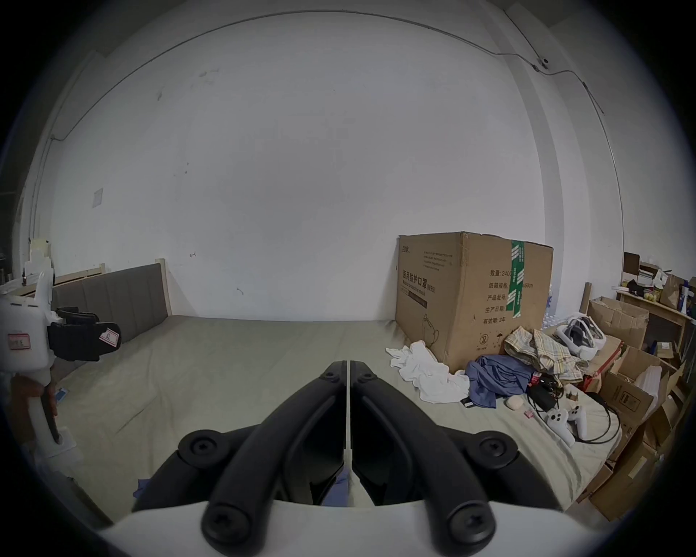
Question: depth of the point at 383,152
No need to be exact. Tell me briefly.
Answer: 105 cm or so.

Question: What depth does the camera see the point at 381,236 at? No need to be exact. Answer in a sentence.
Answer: The point at 381,236 sits about 114 cm away.

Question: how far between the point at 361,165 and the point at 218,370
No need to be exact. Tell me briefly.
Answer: Somewhere around 120 cm.

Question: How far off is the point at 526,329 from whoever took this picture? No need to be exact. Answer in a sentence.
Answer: It's about 62 cm away.

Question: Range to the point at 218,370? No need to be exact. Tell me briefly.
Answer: Looks like 60 cm.

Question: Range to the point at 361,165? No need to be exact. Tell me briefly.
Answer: Somewhere near 106 cm.

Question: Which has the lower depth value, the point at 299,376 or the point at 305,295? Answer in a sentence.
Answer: The nearer one is the point at 299,376.

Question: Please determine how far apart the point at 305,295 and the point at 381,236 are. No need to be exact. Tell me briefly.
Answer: 55 cm

